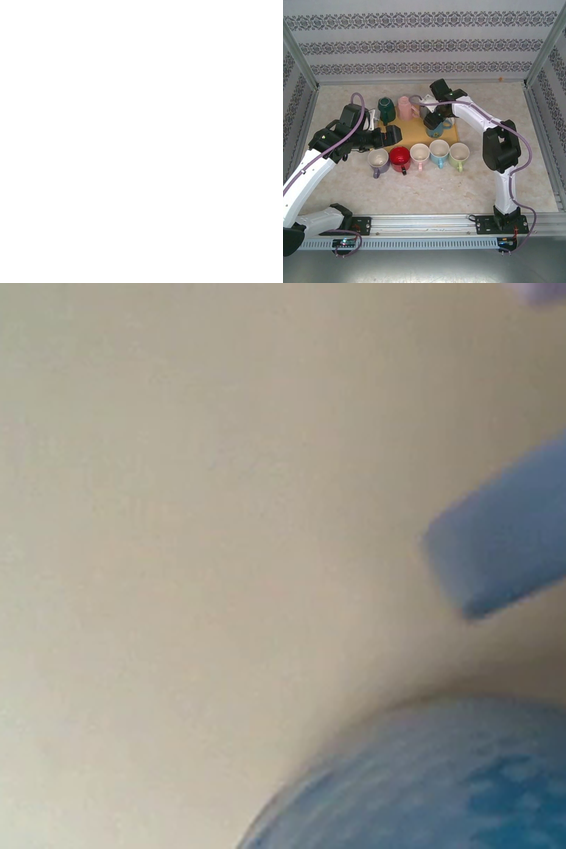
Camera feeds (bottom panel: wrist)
Where along the depth axis is point <237, 741>, counting from the camera? No need to be exact. Say it as you would aloud. Answer: One hundred seventy-eight millimetres
Guess how far point <298, 659> is from the lens. No need to be exact. Say it as you would aloud. Answer: One hundred seventy-eight millimetres
what is distance of point <3, 640> to the camera
No need to be exact. Say it as you would aloud. Answer: One hundred eighty-four millimetres
distance from point <3, 640> to point <508, 556>? No need to be exact. Say it as you would aloud. Answer: Ninety millimetres
